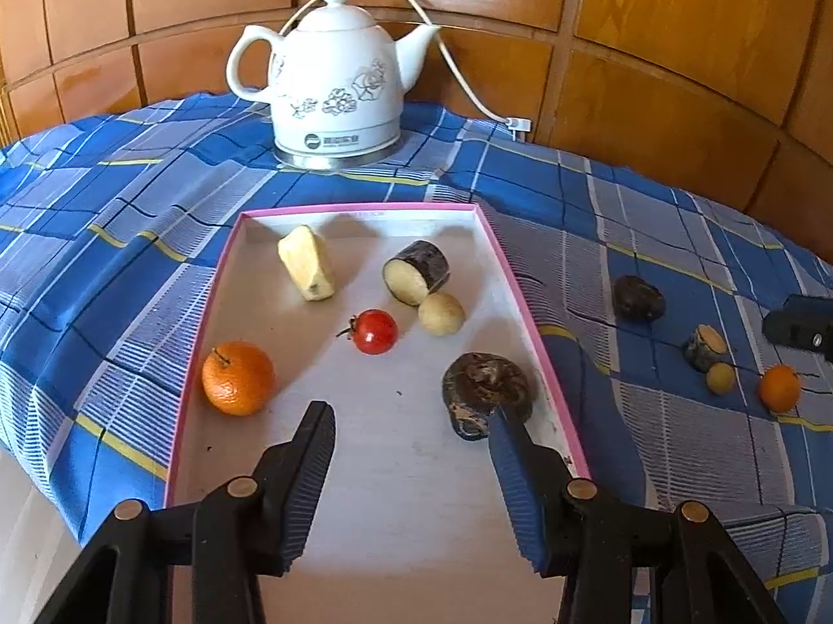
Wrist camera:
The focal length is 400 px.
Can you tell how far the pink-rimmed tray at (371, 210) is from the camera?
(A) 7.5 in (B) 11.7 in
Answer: B
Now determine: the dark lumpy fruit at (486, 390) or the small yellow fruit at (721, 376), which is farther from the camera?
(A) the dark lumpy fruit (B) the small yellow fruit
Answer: B
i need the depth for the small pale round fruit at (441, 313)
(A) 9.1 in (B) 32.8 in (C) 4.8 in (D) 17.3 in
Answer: A
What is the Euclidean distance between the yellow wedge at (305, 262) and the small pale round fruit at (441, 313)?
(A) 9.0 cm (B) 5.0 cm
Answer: A
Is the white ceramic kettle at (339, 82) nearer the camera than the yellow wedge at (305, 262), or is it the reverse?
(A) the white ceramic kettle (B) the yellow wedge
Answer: B
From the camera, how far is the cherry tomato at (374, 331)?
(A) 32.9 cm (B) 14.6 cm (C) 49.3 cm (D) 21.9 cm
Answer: D
